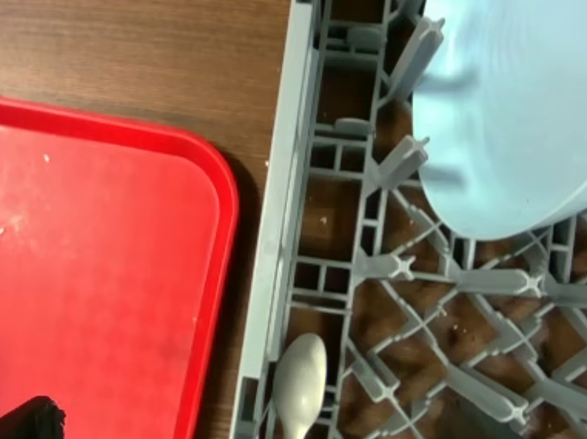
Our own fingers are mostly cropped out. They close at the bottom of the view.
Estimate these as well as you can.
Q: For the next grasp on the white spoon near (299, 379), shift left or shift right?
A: Right
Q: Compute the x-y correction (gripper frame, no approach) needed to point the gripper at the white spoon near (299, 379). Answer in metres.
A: Right 0.027 metres, down 0.110 metres
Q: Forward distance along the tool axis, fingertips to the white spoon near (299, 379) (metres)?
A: Approx. 0.142 metres
